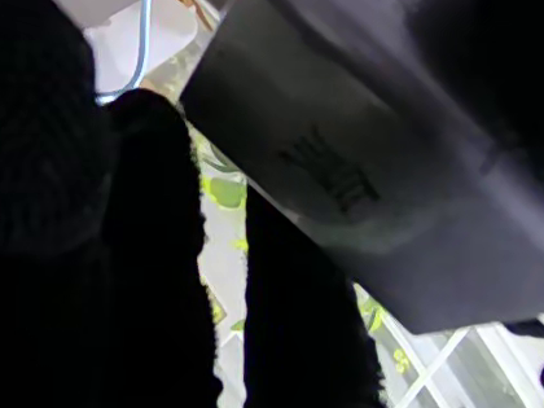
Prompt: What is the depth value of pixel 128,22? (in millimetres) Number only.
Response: 675

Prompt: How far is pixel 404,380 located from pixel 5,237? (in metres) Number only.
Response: 0.749

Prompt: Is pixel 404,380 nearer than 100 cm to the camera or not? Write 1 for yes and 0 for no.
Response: 1

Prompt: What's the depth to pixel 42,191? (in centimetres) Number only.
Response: 7.2

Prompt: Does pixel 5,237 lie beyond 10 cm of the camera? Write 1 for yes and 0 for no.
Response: 0

